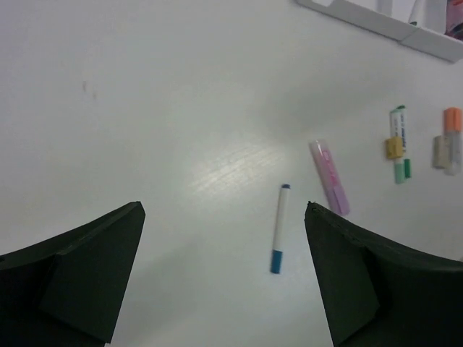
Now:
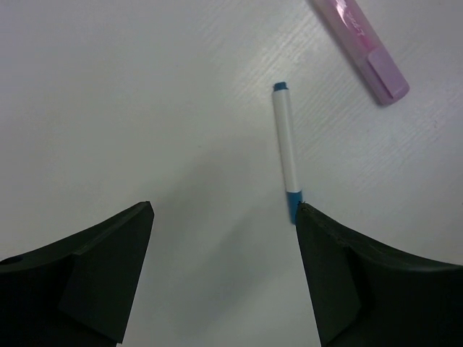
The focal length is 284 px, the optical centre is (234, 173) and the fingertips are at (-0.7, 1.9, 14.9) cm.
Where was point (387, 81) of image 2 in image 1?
[340, 203]
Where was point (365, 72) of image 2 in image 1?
[330, 195]
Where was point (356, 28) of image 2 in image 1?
[331, 171]
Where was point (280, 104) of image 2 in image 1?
[284, 195]
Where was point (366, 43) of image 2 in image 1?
[334, 181]
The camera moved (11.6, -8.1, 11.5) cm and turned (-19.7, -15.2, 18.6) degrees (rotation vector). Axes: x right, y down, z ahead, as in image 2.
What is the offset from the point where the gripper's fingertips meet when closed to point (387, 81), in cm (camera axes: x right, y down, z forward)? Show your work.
Match in image 1: (340, 203)
Lens distortion: small
With the camera's turn undone = (340, 203) rotated by (19.7, 15.2, -18.6) degrees = (433, 44)
Shift in x = 433 - 387 = 46 px
Pixels from centre = 433 - 234 = 199 px
Depth = (focal length · move right - pixels from centre · move ahead) / shift = (284 · 11.6 - 199 · 11.5) / 46 = (3294.4 - 2288.5) / 46 = 1005.9 / 46 = 21.9 cm
Right of the camera ≈ 11.9 cm
Down from the camera ≈ -7.3 cm
From the fingertips = (right, down, depth) - fingertips = (11.9, -7.3, 21.9) - (-0.7, 1.9, 14.9) = (12.6, -9.2, 7.0) cm
Between the fingers? no
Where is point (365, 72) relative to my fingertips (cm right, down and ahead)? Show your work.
Match in image 1: (330, 195)
Lens distortion: small
With the camera's turn undone = (330, 195) rotated by (19.7, 15.2, -18.6) degrees = (418, 39)
Shift in x = 418 - 365 = 53 px
Pixels from centre = 418 - 234 = 184 px
Depth = (focal length · move right - pixels from centre · move ahead) / shift = (284 · 11.6 - 184 · 11.5) / 53 = (3294.4 - 2116) / 53 = 1178.4 / 53 = 22.2 cm
Right of the camera ≈ 10.3 cm
Down from the camera ≈ -8.0 cm
From the fingertips = (right, down, depth) - fingertips = (10.3, -8.0, 22.2) - (-0.7, 1.9, 14.9) = (11.0, -9.9, 7.3) cm
Between the fingers? no
